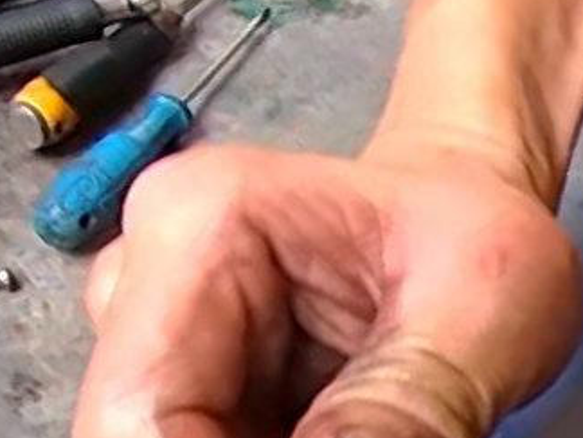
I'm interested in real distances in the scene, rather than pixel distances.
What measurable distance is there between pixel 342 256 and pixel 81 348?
267 millimetres

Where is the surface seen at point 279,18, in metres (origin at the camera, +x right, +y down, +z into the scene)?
(-0.006, -0.109, 0.591)

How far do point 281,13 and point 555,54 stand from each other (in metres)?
0.347

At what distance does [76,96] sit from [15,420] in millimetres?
157

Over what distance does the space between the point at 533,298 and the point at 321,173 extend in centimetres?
4.0

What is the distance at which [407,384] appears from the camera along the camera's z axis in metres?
0.160

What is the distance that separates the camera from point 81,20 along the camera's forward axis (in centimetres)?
51.9

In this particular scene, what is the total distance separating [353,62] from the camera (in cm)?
57.4

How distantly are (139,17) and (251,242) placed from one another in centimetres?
38.0

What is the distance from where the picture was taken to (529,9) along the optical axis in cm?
25.7

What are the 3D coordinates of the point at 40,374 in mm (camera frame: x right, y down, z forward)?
(-94, 58, 413)

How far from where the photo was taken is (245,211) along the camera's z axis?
0.565ft

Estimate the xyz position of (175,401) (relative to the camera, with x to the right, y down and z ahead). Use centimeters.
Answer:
(-1.6, 2.5, 15.2)

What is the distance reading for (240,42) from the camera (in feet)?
1.859

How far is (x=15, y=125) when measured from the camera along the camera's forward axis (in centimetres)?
48.2

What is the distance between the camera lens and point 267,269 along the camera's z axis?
170mm

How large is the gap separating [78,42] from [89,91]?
0.040 m

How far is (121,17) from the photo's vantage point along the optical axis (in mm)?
525
